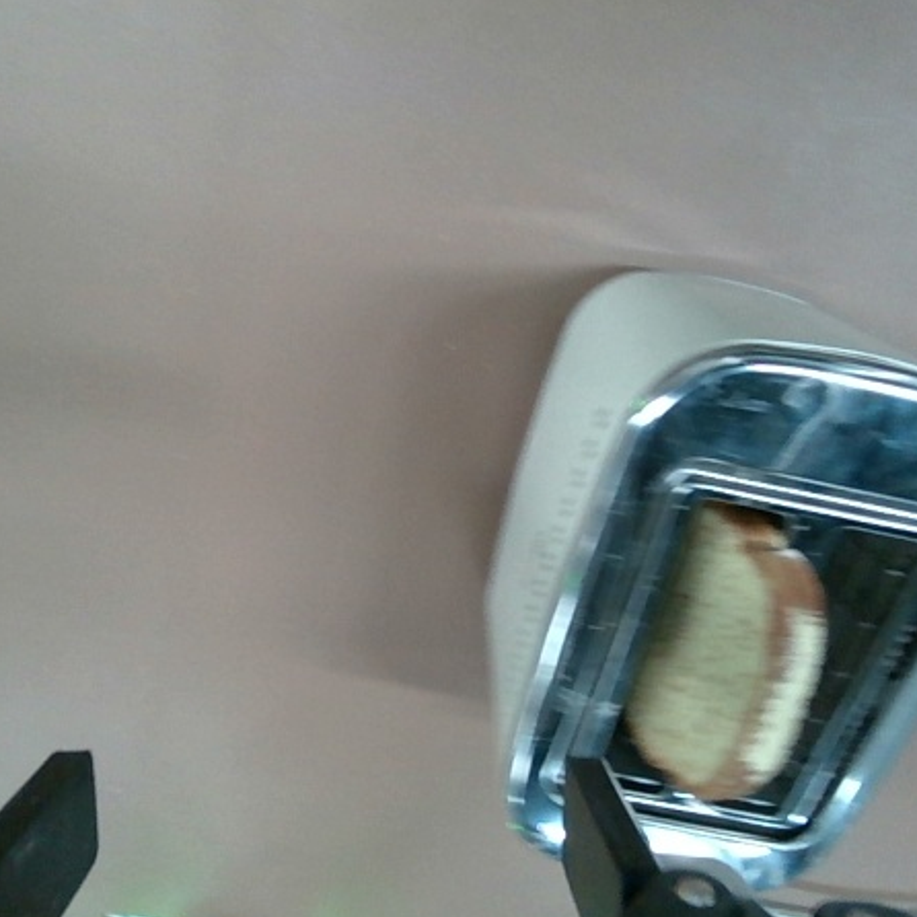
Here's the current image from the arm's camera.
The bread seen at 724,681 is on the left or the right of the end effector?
right
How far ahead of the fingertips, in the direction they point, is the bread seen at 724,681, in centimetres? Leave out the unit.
11.1
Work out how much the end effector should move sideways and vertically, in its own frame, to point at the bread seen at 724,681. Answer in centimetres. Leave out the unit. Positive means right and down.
[13.0, 2.3]
